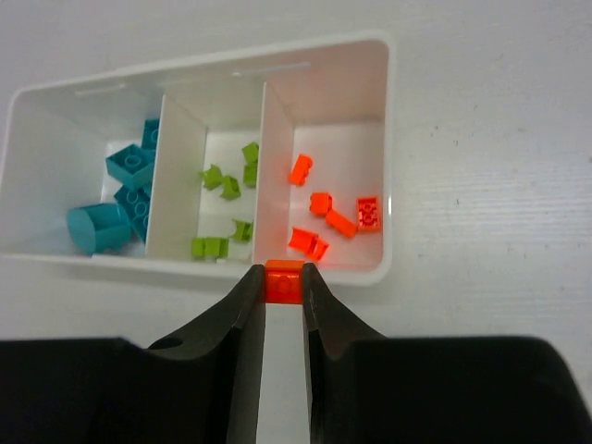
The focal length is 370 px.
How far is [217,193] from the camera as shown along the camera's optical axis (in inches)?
12.81

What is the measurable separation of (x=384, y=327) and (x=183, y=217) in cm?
18.3

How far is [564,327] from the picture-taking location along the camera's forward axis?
0.769 feet

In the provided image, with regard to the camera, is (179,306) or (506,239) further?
(179,306)

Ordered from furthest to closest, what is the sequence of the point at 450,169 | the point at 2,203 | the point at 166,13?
the point at 166,13
the point at 2,203
the point at 450,169

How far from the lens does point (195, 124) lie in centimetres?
32.0

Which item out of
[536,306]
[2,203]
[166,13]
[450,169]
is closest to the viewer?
[536,306]

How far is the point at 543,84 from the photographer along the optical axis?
0.257m

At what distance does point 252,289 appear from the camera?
112 mm

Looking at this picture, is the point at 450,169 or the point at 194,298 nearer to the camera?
the point at 450,169

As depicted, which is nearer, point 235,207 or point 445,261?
point 445,261

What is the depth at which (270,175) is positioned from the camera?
261mm

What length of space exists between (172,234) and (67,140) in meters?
0.156

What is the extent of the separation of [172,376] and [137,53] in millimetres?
430

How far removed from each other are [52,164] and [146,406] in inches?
14.40

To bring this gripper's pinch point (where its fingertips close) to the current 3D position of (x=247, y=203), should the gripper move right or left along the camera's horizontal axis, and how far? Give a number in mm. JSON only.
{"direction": "left", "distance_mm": 38}

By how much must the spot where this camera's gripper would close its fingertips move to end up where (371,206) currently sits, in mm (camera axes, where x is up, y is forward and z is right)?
(32, 120, 59)

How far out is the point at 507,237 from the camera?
0.252m

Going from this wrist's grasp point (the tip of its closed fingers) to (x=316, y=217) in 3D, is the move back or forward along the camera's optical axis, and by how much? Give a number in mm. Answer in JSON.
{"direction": "forward", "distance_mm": 145}

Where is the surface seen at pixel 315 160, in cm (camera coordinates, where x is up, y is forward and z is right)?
(5.3, 30.2, 1.5)

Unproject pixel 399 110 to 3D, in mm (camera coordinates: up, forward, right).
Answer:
(90, 288, 80)

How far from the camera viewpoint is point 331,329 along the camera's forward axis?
0.267 ft

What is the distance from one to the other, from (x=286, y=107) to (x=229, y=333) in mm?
238

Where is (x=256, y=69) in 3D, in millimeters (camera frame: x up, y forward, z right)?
(103, 242, -27)

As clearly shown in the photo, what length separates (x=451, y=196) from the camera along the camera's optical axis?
0.267 m

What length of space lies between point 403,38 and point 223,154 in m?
0.180

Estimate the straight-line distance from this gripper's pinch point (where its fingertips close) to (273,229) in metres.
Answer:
0.121
